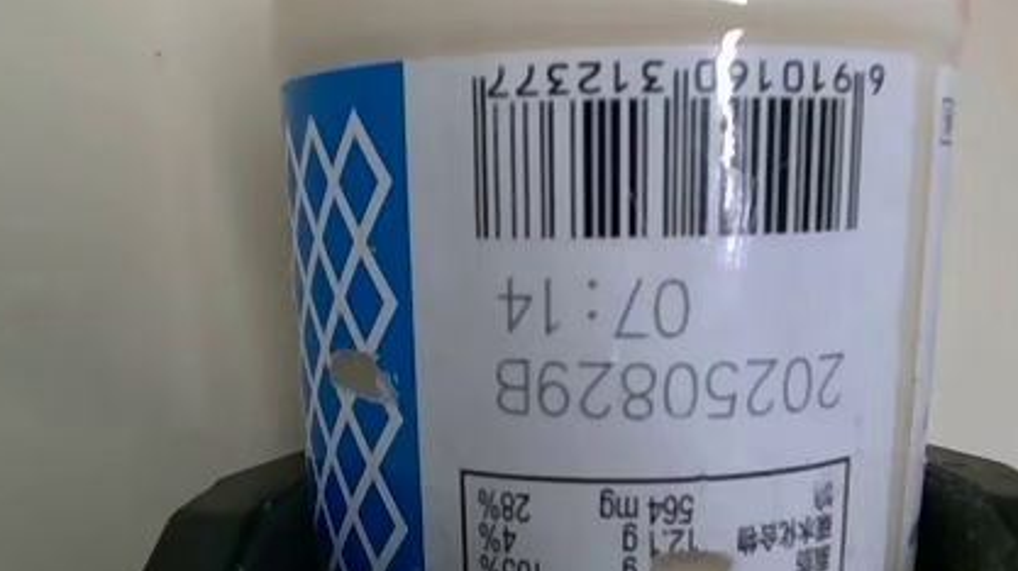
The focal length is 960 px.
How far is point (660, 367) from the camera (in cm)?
6.3
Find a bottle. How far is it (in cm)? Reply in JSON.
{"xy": [618, 57], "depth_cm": 6.1}
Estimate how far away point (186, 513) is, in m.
0.078
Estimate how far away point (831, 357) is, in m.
0.067
